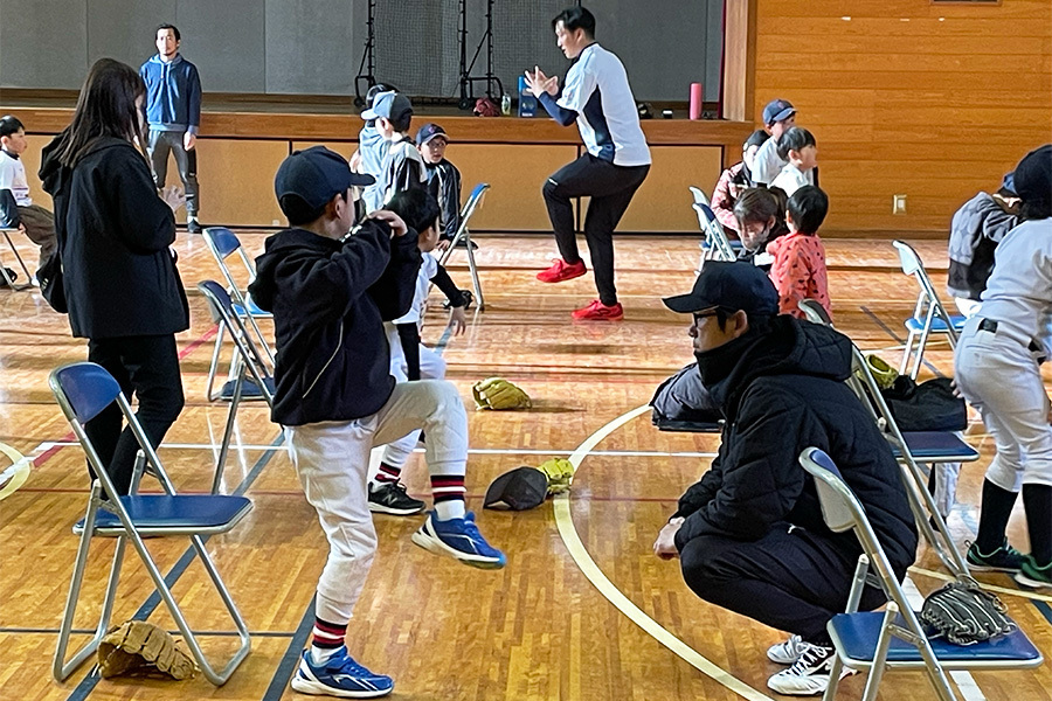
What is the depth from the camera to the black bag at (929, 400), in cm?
455.9
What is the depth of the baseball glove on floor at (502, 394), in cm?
671.5
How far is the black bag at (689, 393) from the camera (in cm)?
478.9
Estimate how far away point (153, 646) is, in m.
3.670
